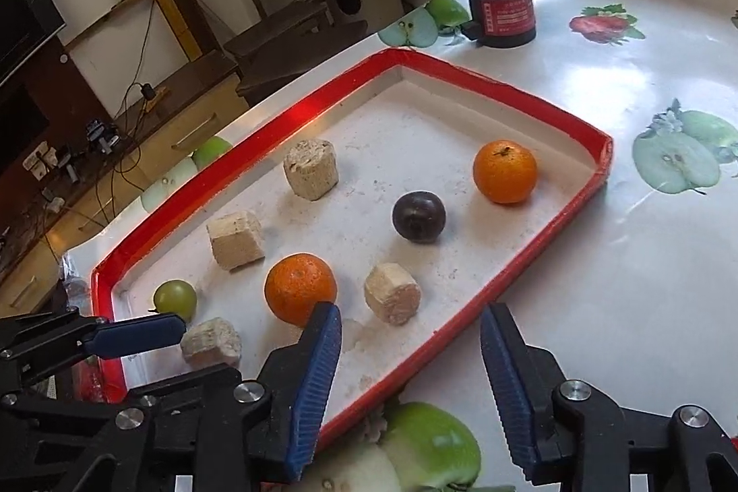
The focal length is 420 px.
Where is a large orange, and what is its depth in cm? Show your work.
Location: (301, 288)
Opposite edges: (271, 311), (327, 264)
Size in pixels = sqrt((327 - 271)^2 + (311 - 264)^2) = 73 px
Actual size: about 3.6 cm
Depth = focal length * actual size / size in pixels = 420 * 3.6 / 73 = 20.7 cm
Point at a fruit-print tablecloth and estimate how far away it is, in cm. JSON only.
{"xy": [667, 282], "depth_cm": 17.2}
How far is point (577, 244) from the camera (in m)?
0.201
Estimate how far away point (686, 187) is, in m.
0.201
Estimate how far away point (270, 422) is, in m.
0.071
